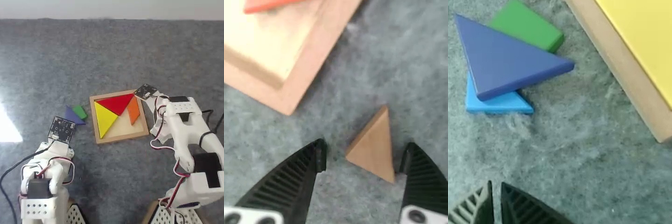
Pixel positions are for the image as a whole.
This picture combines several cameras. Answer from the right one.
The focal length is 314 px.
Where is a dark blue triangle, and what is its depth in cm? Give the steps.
Pixel: (505, 63)
Opposite edges: (491, 98), (515, 39)
Size in pixels = √((515 − 491)² + (98 − 39)²) = 64 px
Physical size ≈ 2.9 cm
Distance = focal length × physical size / size in pixels = 314 × 2.9 / 64 = 14.2 cm
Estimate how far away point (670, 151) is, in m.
0.141
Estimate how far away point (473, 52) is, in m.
0.146
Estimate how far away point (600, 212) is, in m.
0.141
